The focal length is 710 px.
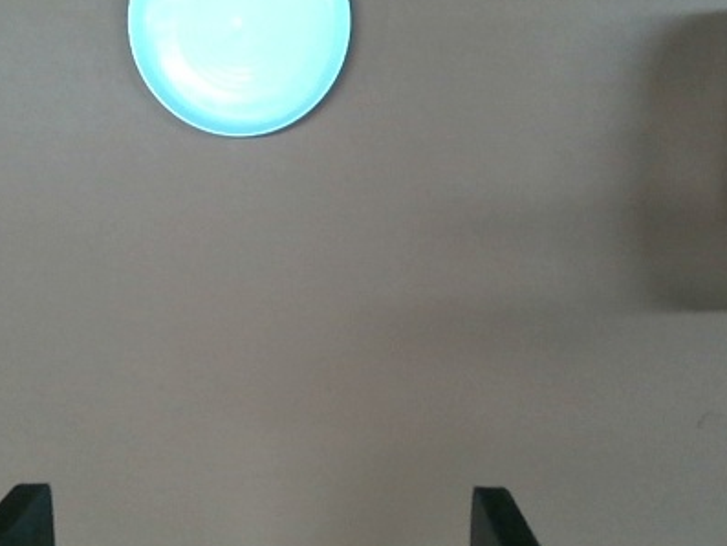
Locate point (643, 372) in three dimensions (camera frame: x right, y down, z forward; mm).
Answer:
(255, 91, 671)

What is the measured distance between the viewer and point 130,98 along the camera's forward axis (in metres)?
0.601

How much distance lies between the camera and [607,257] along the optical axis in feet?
2.128

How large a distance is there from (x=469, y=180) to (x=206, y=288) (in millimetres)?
254

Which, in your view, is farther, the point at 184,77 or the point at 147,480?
the point at 147,480

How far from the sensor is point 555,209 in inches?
25.12

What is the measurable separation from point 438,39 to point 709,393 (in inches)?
15.97

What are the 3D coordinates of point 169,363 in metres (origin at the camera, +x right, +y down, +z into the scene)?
(-0.181, 0.084, 0.649)

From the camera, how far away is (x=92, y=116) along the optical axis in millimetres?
603

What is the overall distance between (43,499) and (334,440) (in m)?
0.538

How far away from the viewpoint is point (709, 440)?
687 millimetres

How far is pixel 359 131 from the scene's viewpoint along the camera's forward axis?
617mm

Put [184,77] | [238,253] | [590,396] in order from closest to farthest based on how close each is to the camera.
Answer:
1. [184,77]
2. [238,253]
3. [590,396]

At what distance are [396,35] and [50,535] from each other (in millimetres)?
529

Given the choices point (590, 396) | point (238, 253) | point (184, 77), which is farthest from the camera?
point (590, 396)

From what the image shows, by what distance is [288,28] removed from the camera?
0.591 m

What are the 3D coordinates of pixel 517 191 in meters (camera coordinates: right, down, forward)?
(0.134, -0.072, 0.634)

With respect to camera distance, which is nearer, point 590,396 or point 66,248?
point 66,248

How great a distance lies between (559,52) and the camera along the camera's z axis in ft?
2.008

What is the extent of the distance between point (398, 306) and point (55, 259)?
1.032ft

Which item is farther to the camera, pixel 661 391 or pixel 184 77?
pixel 661 391

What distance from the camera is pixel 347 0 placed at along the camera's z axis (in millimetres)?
583

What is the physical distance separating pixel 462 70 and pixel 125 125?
0.296m
